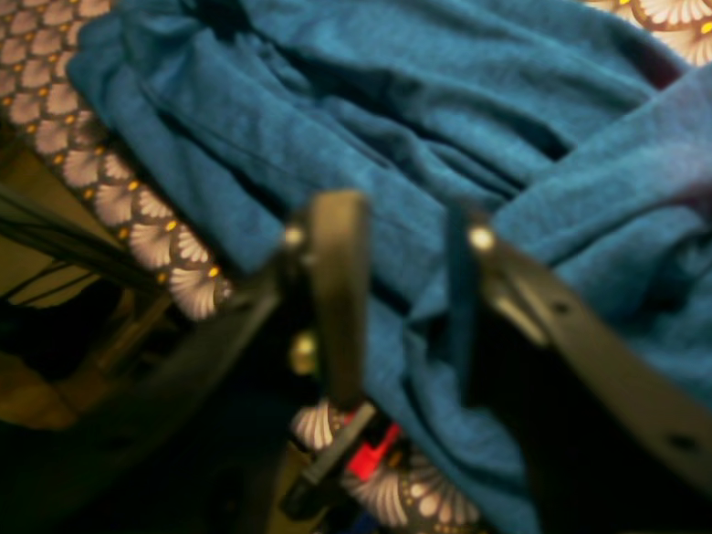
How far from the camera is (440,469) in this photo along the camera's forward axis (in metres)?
0.158

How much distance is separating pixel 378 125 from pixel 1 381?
4.012 ft

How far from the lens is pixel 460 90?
0.703 ft

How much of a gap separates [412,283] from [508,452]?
0.221 ft

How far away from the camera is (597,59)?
20.4cm

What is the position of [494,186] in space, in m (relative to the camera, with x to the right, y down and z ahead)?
(0.055, -0.032, 0.194)

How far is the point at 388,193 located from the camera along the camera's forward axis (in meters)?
0.203

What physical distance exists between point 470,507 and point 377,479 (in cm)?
3.2

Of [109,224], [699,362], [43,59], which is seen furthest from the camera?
[43,59]

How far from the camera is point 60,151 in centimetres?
29.7

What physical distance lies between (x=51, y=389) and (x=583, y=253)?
1.189m

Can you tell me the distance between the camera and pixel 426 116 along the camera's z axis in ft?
0.712

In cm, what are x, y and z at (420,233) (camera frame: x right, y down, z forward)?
(2.5, -1.3, 19.1)

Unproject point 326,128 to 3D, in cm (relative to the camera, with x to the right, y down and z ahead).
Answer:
(-1.3, -6.3, 23.1)

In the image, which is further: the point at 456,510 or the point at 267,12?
the point at 267,12

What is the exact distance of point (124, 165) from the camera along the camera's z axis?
0.905 ft

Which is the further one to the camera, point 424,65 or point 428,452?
point 424,65

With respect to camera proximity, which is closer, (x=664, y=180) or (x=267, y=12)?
(x=664, y=180)

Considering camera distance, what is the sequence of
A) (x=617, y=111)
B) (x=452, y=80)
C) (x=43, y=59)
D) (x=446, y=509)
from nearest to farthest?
(x=446, y=509)
(x=617, y=111)
(x=452, y=80)
(x=43, y=59)

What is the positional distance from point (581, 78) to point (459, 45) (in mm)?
62

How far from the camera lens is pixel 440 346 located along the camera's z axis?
0.170 meters

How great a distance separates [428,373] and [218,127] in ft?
0.518

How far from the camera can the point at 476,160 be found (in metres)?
0.202
